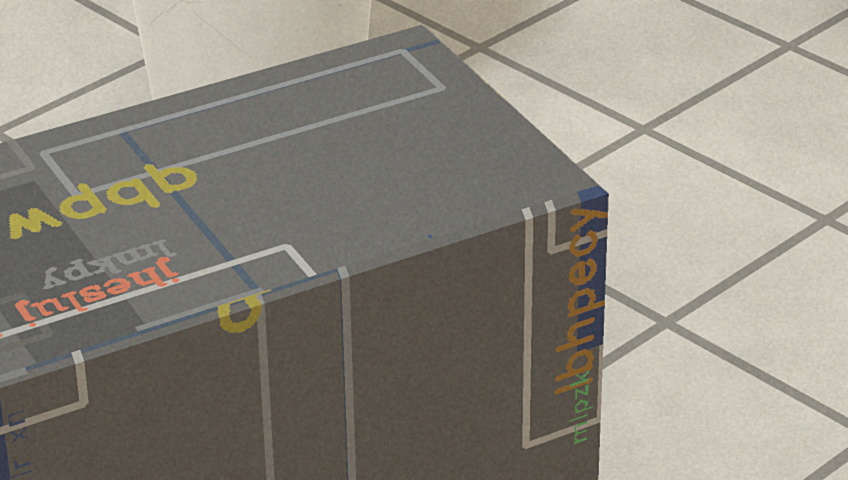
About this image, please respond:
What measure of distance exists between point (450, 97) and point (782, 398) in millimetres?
248

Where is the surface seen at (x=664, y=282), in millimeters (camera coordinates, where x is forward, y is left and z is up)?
(542, -50, -9)

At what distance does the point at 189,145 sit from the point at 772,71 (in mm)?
361

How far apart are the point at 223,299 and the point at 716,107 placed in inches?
14.39

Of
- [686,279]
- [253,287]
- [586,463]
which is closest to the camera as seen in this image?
[253,287]

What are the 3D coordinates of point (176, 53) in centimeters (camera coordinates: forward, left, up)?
(57.1, 5.4, 4.1)

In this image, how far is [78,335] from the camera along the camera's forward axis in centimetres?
24.1

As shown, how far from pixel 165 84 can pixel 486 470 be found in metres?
0.321

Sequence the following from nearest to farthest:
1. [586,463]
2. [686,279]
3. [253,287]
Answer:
1. [253,287]
2. [586,463]
3. [686,279]

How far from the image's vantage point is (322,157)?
266mm

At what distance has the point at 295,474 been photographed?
25.9 centimetres

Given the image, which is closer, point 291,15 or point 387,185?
point 387,185

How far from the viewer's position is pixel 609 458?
495 millimetres

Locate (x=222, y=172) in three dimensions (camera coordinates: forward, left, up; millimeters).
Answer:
(263, 20, 7)

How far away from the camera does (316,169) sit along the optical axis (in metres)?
0.264

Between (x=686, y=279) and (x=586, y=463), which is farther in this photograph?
(x=686, y=279)

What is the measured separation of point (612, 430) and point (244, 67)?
0.409 ft

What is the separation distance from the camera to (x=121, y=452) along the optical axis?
247 mm

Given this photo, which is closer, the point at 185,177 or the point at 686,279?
the point at 185,177

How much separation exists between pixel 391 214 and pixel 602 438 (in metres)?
0.249

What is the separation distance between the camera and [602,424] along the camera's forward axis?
0.503 metres

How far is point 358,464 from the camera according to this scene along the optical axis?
0.863 ft

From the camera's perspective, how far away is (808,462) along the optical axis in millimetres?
493
